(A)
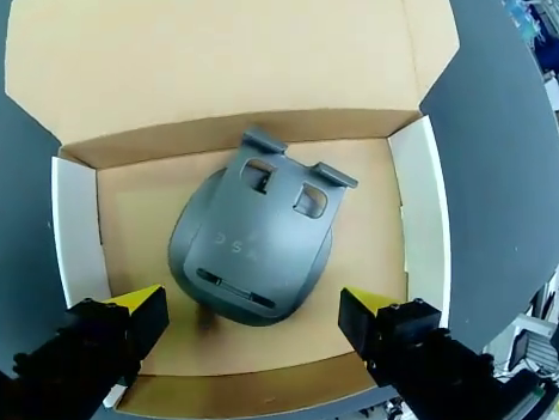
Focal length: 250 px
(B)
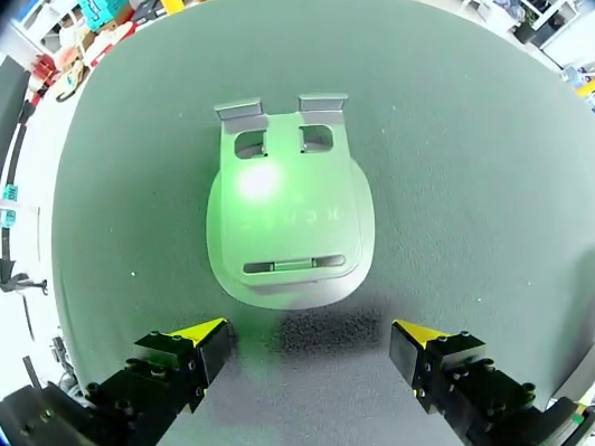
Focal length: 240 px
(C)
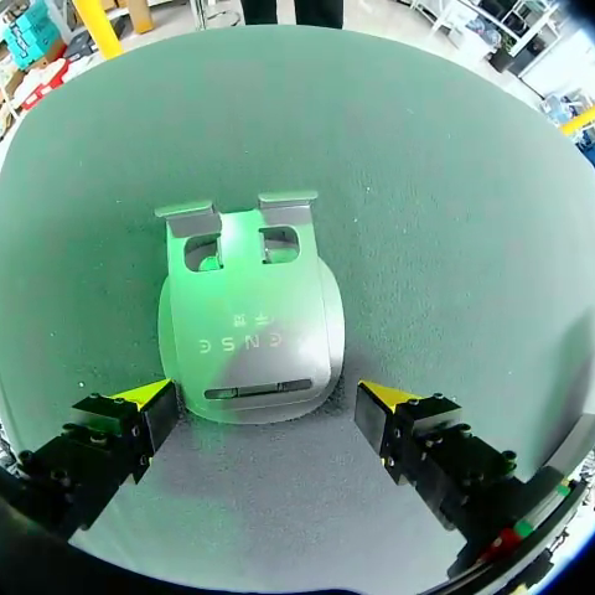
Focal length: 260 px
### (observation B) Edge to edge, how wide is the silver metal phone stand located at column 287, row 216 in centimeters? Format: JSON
{"result_cm": 8.3}

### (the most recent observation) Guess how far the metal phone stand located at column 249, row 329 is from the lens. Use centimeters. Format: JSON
{"result_cm": 9.5}

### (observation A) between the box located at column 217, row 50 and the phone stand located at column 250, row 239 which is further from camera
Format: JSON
{"result": "phone stand"}

